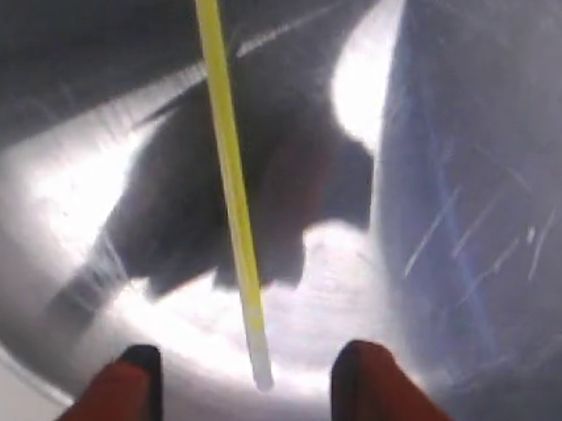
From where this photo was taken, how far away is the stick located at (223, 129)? 15.7 cm.
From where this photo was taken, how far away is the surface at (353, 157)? 16.3 cm.
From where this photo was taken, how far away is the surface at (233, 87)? 15.4 cm.
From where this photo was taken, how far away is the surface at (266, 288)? 17.0 cm.
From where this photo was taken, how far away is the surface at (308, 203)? 16.5 cm.
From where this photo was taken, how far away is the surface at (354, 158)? 16.3 cm.
